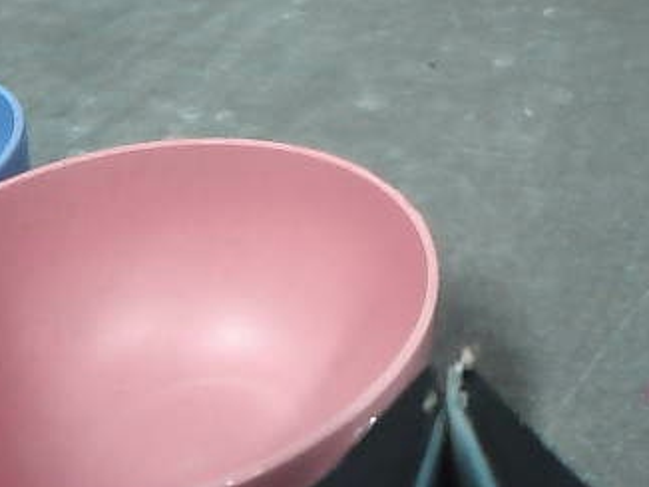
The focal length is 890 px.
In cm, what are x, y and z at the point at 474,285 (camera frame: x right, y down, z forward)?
(5.8, 1.6, 34.3)

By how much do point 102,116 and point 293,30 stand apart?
142mm

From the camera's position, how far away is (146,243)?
0.307 metres

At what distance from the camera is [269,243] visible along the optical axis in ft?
0.990

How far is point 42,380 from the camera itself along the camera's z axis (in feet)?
0.956

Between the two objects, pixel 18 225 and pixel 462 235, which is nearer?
pixel 18 225

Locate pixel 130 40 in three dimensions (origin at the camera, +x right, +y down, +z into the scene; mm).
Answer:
(-117, -124, 566)

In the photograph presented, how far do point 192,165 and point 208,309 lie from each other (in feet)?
0.160

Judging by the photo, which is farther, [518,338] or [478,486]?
[518,338]

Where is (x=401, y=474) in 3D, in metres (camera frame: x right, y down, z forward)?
(0.008, 0.025, 0.096)

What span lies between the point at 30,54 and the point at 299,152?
325 millimetres

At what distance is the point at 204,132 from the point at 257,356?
0.611 ft

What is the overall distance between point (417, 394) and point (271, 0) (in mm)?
526

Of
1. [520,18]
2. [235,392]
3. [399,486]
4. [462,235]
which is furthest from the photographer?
[520,18]

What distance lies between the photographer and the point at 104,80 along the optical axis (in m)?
0.521

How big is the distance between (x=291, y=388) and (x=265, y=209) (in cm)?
5.9

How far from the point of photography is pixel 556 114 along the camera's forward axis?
451mm

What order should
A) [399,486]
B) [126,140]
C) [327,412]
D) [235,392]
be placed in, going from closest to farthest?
[399,486], [327,412], [235,392], [126,140]

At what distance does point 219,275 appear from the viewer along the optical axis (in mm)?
309

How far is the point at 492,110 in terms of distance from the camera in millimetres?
458

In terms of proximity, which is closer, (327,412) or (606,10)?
(327,412)

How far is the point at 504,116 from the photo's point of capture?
0.453m

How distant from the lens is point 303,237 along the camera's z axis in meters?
0.296
